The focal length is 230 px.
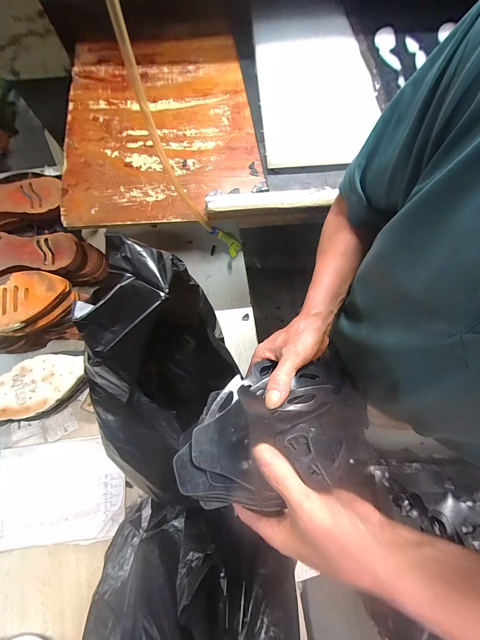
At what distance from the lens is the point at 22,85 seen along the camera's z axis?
59.3 centimetres

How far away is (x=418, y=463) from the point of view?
3.076 ft

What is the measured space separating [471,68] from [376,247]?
0.136 meters

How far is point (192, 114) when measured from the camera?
493 mm

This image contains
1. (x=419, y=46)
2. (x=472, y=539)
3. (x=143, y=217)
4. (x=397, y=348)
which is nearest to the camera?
(x=397, y=348)

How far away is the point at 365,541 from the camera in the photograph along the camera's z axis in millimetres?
169

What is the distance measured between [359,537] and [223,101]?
0.720m

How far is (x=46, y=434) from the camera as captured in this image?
53.9cm

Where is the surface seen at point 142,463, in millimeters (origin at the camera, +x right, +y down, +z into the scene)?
(-136, 201, 327)

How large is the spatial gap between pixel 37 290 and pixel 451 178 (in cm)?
60.6

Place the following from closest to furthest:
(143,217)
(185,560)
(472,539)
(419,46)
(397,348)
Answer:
(397,348), (185,560), (143,217), (419,46), (472,539)

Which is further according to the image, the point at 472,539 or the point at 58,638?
the point at 472,539

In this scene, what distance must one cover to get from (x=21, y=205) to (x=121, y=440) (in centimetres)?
54.2

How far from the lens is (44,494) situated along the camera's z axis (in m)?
0.507

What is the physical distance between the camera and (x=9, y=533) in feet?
1.599

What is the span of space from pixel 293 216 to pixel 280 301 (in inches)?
35.25

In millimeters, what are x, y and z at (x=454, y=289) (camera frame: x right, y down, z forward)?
(162, -23, 176)

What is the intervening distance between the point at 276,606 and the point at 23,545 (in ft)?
1.817

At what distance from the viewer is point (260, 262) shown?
1.358 m

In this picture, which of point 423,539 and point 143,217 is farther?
point 143,217

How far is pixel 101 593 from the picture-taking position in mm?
357

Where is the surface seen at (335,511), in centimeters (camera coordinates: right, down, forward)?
(7.2, 14.5, 17.7)
